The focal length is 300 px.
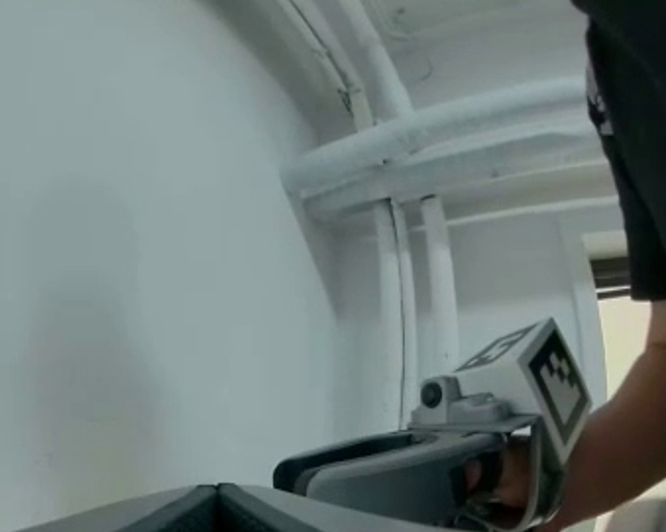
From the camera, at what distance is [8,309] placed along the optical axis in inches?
10.97

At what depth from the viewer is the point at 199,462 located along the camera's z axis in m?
0.550

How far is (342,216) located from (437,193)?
1.538ft

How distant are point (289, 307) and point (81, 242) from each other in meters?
0.770

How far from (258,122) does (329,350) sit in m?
1.034

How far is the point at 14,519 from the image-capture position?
0.516 ft

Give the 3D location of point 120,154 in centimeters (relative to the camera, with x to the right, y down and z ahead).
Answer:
(-44.7, -28.8, 56.9)

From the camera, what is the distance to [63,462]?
0.274 m

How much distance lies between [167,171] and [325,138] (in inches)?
53.32

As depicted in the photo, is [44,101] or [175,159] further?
[175,159]

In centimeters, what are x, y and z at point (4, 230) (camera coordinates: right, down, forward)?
(-50.7, -10.4, 30.3)

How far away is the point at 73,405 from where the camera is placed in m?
0.329

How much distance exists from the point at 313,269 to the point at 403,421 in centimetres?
73.1

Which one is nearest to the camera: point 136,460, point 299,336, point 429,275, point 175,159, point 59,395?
point 59,395

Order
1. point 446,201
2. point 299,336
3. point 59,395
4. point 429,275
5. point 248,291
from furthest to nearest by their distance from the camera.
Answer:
point 446,201 > point 429,275 > point 299,336 > point 248,291 > point 59,395

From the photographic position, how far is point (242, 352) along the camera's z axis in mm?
801

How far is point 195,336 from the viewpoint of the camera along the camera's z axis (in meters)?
0.646

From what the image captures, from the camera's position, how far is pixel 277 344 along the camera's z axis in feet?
3.221

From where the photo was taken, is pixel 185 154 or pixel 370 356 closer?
pixel 185 154

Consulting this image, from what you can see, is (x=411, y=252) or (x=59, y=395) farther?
(x=411, y=252)

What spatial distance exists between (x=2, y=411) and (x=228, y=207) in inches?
31.42

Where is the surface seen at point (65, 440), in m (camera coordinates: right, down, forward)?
(-0.428, 0.274, 0.293)

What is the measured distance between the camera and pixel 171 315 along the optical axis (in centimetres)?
59.5
